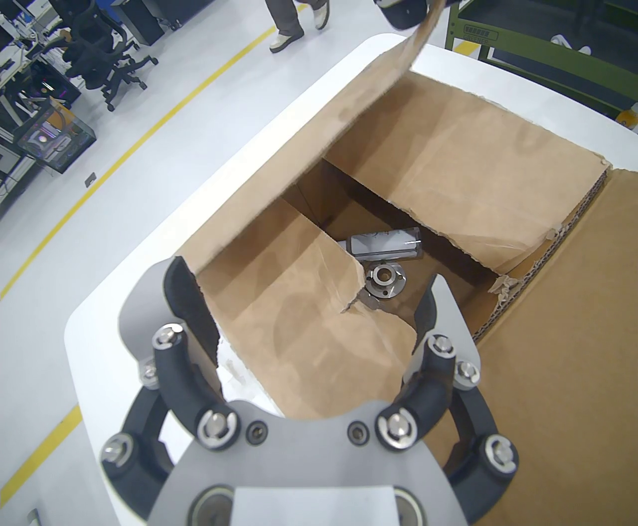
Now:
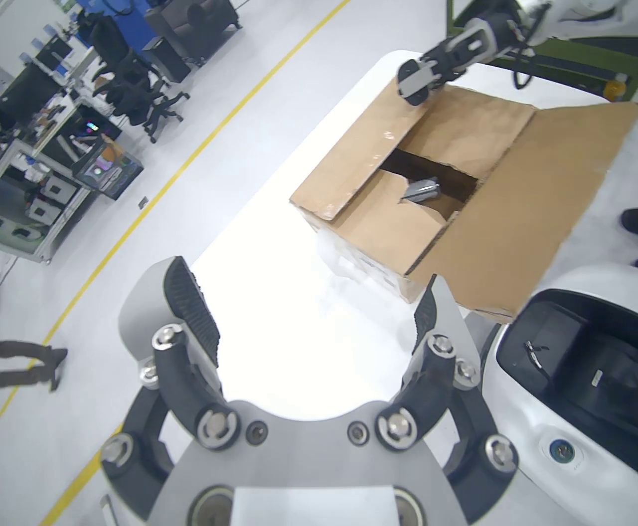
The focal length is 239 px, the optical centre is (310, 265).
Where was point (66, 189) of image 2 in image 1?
[9, 156]
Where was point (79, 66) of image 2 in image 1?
[42, 17]
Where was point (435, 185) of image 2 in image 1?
[415, 242]
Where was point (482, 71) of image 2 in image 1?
[493, 76]
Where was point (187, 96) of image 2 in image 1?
[155, 62]
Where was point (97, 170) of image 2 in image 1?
[43, 138]
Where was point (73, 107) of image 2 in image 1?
[23, 63]
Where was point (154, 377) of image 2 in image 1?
on the gripper
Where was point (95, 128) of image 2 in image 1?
[51, 89]
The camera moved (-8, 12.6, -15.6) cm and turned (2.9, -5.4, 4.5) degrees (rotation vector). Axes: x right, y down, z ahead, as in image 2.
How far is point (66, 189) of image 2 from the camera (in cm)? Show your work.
Same point in image 1: (9, 156)
Lens distortion: too large to triangulate
Depth by eye ~ 241.1 cm
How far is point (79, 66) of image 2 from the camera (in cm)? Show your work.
Same point in image 1: (42, 17)
Lens distortion: too large to triangulate
Depth by eye ~ 340.6 cm
